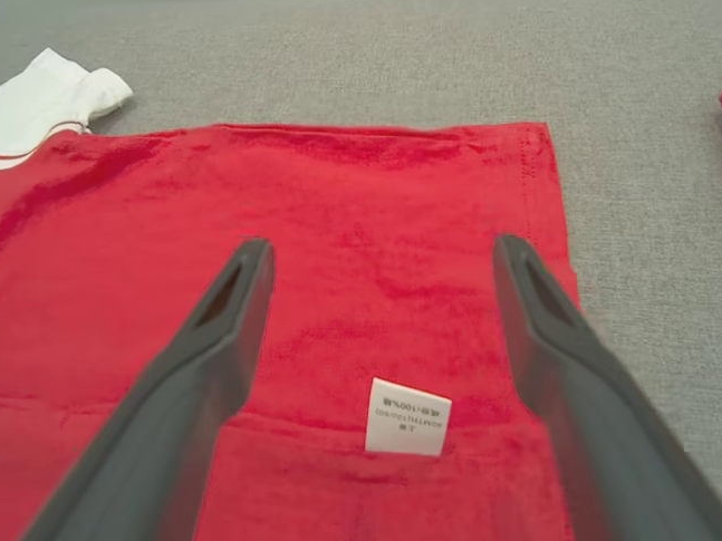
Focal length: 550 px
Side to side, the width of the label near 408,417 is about 2.5 cm.
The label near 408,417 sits 17.7 cm from the camera.
